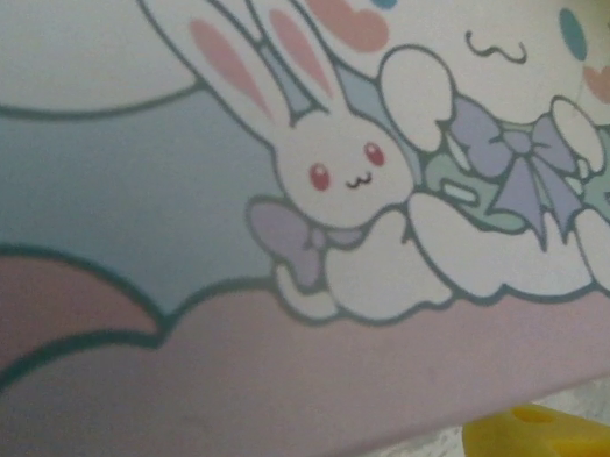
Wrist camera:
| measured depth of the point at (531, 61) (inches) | 2.4 |
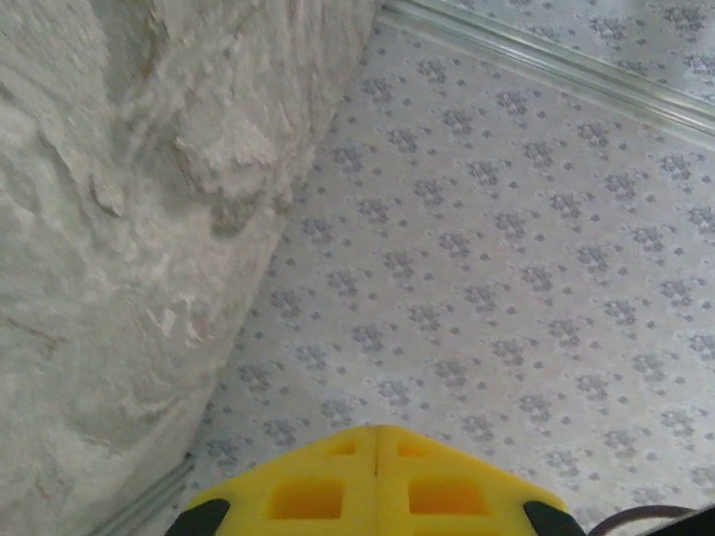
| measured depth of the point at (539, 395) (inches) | 26.2 |
